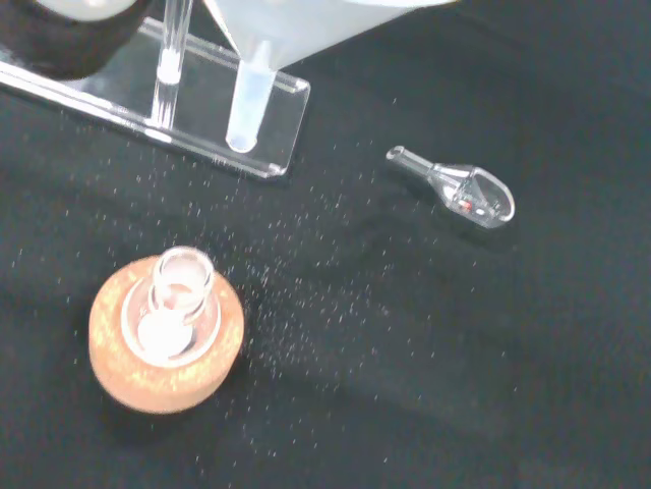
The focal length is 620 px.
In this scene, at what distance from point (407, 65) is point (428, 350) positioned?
0.890 feet

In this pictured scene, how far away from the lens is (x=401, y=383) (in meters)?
0.391

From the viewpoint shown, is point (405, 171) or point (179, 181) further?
point (405, 171)

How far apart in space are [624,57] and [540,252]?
327 millimetres

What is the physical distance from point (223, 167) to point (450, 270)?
178 mm

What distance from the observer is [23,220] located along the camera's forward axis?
0.365m

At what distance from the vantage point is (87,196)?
0.386 m

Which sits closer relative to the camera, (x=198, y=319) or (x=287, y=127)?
(x=198, y=319)

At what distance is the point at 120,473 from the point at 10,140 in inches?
8.48

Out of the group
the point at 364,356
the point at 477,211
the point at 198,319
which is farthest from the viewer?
the point at 477,211

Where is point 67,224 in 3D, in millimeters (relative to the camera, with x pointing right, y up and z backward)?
(-155, 12, -372)

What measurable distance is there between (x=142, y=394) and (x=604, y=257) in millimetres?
381

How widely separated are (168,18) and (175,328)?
209mm

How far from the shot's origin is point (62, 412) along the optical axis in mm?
320

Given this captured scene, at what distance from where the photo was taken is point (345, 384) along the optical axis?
378mm

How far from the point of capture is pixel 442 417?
39.0 cm

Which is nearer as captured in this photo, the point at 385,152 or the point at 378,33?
the point at 385,152

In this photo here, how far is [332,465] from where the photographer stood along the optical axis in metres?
0.352

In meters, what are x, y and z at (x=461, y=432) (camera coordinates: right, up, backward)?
(0.083, -0.116, -0.388)

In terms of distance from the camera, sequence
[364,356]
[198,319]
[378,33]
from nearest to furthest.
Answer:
1. [198,319]
2. [364,356]
3. [378,33]

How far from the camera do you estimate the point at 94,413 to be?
32.5cm

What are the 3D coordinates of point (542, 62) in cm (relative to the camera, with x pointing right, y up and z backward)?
(21.5, 18.4, -62.8)

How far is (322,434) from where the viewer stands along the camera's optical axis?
1.177ft
